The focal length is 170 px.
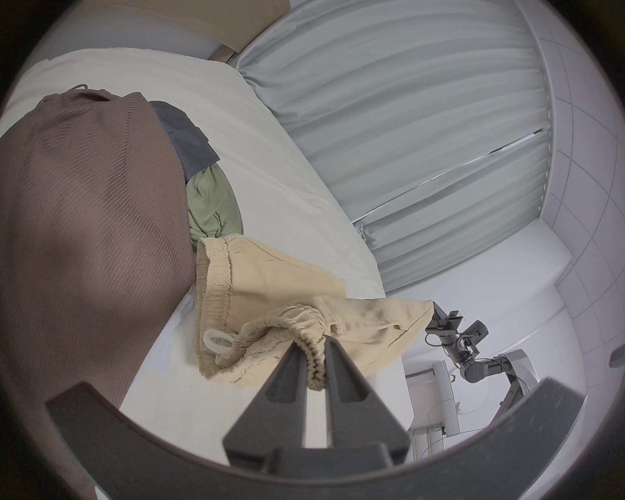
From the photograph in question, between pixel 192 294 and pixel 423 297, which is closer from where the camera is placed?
pixel 192 294

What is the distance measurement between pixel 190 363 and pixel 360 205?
138.5 cm

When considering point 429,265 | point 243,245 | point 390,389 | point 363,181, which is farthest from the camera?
point 429,265

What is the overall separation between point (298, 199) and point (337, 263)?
0.881ft

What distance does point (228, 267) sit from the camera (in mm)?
181

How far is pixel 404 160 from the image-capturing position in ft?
3.35

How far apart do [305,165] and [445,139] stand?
3.362ft

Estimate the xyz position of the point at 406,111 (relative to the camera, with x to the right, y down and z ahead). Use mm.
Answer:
(585, -867, 781)

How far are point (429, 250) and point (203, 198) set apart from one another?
6.569ft

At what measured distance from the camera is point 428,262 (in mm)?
1736

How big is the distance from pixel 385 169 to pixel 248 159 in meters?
1.04

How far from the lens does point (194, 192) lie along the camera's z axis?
178mm

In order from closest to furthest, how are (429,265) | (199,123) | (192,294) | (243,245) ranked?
1. (192,294)
2. (243,245)
3. (199,123)
4. (429,265)

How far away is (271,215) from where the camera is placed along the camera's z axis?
0.37 metres

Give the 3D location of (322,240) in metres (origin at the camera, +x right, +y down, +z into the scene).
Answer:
(0.035, -0.033, 0.586)

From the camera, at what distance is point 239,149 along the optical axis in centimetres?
35.7

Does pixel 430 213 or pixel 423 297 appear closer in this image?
pixel 430 213

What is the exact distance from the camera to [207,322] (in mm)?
136

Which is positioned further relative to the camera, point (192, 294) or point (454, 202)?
point (454, 202)

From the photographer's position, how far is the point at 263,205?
364mm

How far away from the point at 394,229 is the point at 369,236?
23.9 centimetres

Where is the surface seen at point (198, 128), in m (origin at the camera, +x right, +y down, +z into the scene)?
(-0.178, -0.191, 0.196)

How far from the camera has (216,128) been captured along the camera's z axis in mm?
304
